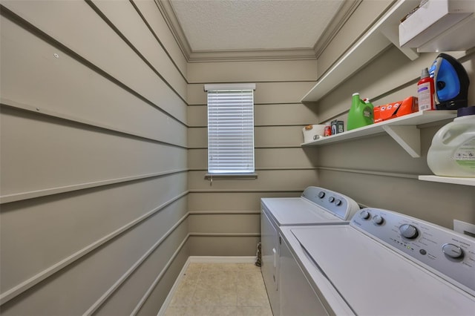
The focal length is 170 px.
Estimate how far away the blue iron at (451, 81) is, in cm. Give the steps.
Opposite edges: (444, 53), (455, 110)
Real span across the line of sight ~ 24.4 cm
Span in pixels = sqrt((455 - 444)**2 + (110 - 53)**2) = 58 px
Depth = focal length * real span / span in pixels = 170 * 24.4 / 58 = 71.5 cm
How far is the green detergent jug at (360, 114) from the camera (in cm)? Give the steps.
Opposite edges: (357, 92), (357, 128)
Real span across the line of sight ~ 24.9 cm
Span in pixels = 128 - 92 = 36 px
Depth = focal length * real span / span in pixels = 170 * 24.9 / 36 = 117.6 cm
